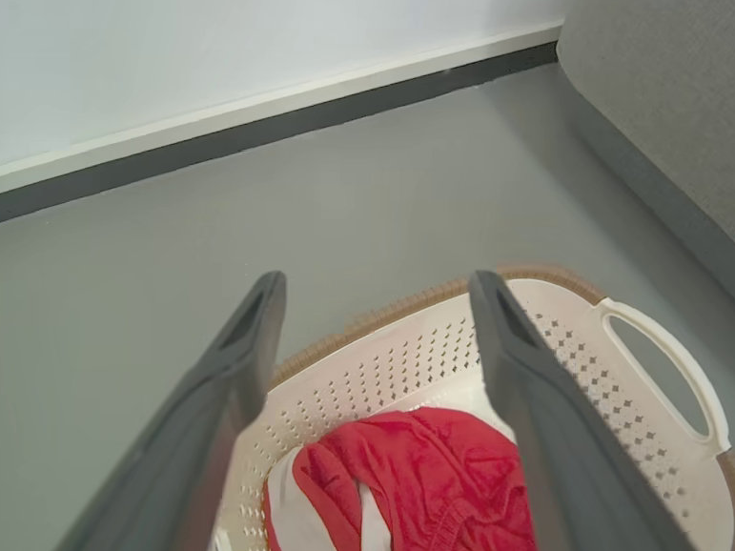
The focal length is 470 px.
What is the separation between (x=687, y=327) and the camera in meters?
0.47

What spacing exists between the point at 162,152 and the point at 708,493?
587 millimetres

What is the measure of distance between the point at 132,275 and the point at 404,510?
1.169ft

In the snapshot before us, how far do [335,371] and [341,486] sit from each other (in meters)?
0.09

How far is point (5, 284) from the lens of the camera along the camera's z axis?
1.598 feet

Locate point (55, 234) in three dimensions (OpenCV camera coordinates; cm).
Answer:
(-35.1, -4.6, 51.7)

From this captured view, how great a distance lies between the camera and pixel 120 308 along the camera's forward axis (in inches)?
18.77

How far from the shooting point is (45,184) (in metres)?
0.51

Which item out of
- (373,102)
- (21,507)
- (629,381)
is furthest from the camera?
(373,102)

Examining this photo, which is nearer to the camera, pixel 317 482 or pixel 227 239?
pixel 317 482

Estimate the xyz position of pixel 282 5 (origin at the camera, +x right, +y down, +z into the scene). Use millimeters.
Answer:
(-86, -273, 447)

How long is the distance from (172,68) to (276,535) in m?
0.43

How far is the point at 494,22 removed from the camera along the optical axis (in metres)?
0.57

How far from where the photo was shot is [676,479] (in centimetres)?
30.9

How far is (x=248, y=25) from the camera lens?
45.1 cm

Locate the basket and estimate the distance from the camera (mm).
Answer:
(652, 439), 323 mm

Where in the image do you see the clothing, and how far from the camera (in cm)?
(434, 506), 36.2 cm

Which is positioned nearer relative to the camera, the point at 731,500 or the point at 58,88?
the point at 731,500

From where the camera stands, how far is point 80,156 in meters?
0.49
